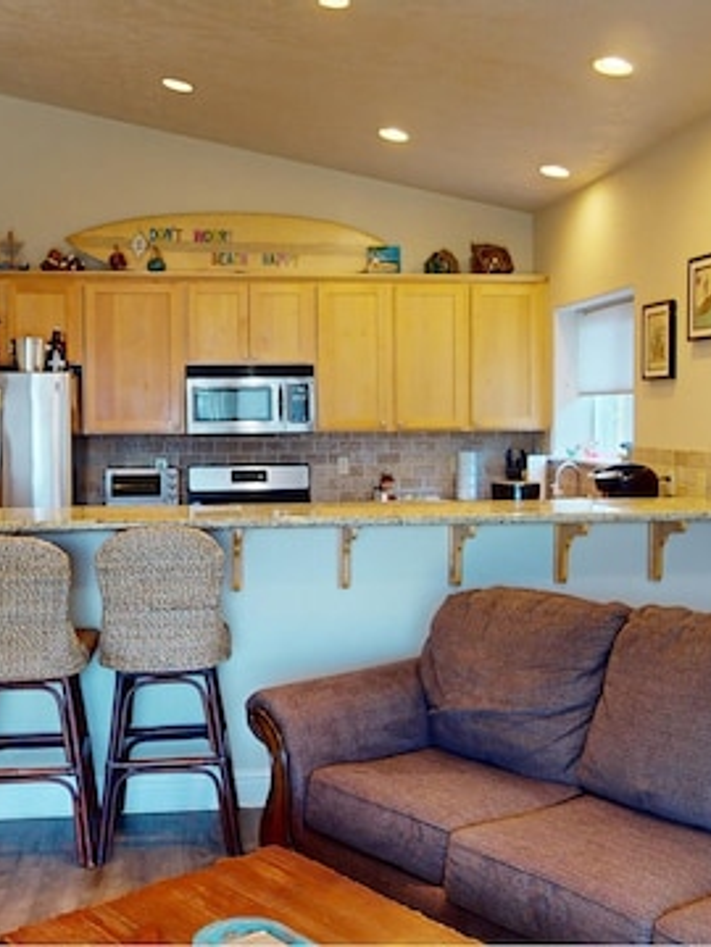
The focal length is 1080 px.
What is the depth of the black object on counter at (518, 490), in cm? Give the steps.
Endpoints: (489, 490), (541, 490)
Physical size ~ 30.5 cm
Size in pixels = 541 - 489 = 52 px
Depth = focal length * physical size / size in pixels = 1080 * 30.5 / 52 = 633.5 cm
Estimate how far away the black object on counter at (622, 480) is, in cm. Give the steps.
Endpoints: (593, 480), (660, 480)
Physical size ~ 28.5 cm
Size in pixels = 660 - 593 = 67 px
Depth = focal length * physical size / size in pixels = 1080 * 28.5 / 67 = 459.4 cm
